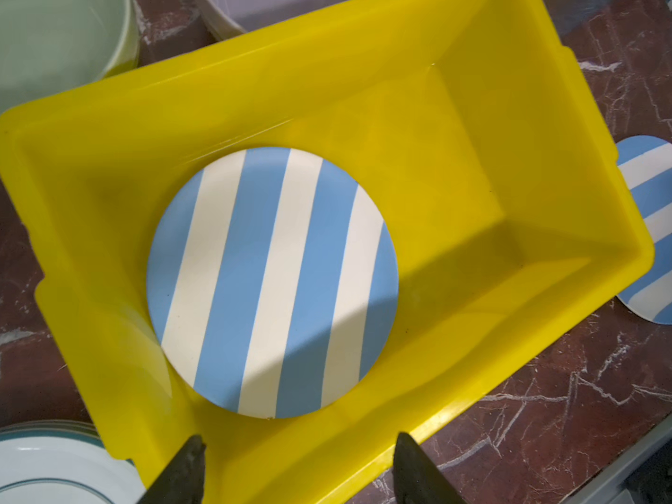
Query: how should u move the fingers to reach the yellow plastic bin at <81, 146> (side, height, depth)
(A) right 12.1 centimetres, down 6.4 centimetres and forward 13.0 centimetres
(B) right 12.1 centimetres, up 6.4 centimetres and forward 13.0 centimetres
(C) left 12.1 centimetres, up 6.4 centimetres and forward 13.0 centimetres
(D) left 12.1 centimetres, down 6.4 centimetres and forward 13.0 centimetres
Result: C
